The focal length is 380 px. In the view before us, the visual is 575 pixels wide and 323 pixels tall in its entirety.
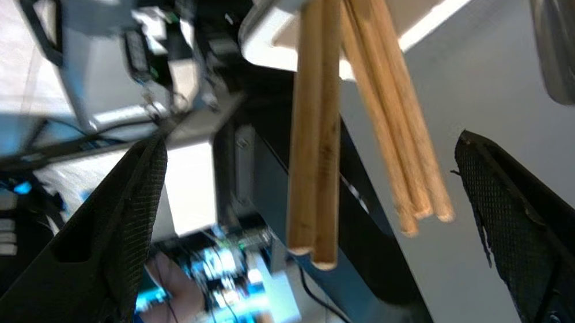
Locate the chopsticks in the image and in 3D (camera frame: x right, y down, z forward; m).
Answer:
(313, 145), at (0.007, -0.005, 0.107)

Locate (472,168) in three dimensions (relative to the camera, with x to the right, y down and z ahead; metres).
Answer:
(0.054, 0.002, 0.110)

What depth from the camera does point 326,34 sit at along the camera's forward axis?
11.6 cm

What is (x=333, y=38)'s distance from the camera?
0.12 metres

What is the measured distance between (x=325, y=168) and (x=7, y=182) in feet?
1.11

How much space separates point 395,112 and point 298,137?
62 millimetres

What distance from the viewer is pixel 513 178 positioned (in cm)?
9.5

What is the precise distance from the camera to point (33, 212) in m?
0.33

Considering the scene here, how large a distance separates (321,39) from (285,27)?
1.7 cm

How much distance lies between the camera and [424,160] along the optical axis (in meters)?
0.16

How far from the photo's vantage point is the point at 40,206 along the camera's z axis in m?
0.34

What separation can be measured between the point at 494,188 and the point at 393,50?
0.07 meters

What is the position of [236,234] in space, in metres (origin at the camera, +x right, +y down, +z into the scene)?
(-0.068, 0.097, 0.497)

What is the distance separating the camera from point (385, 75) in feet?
0.50

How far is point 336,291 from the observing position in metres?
0.30
